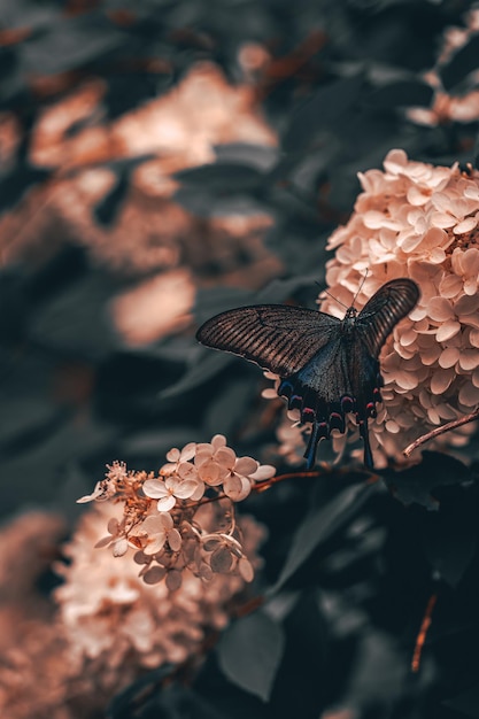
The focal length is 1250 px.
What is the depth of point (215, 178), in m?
0.53
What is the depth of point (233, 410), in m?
0.53
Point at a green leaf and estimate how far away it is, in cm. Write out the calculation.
Pixel: (321, 528)
Edge pixels: (268, 593), (361, 485)
Size in the image = √((361 − 268)² + (593 − 485)²) = 143 px
True size ≈ 4.6 cm
Distance from the camera = focal length × true size ÷ size in the image = 1250 × 4.6 ÷ 143 = 40.2 cm
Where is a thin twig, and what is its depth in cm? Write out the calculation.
Pixel: (423, 633)
Edge pixels: (412, 671), (433, 594)
Size in the image = √((433 − 412)² + (671 − 594)²) = 80 px
True size ≈ 2.6 cm
Distance from the camera = focal length × true size ÷ size in the image = 1250 × 2.6 ÷ 80 = 40.6 cm
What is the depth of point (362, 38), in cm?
58.1
